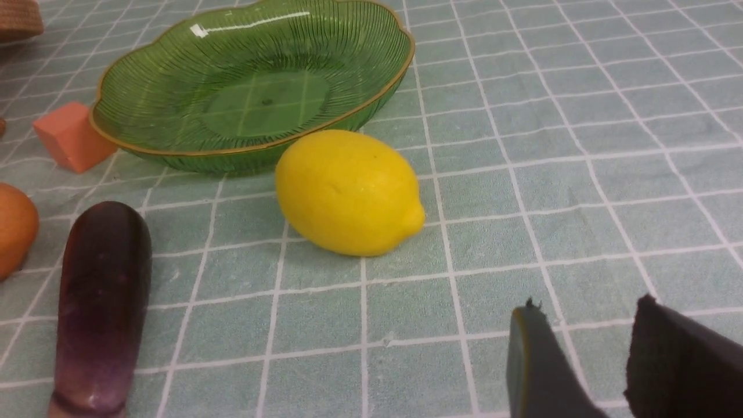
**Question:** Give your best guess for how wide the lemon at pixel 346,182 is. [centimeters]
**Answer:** Approx. 7.6cm.

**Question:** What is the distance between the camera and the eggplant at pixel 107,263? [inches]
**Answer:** Approx. 10.7in.

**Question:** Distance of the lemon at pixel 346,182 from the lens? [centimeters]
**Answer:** Approx. 26.2cm.

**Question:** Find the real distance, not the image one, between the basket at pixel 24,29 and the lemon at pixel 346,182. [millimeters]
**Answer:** Approx. 476mm.

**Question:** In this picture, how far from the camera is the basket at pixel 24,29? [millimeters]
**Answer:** Approx. 537mm.

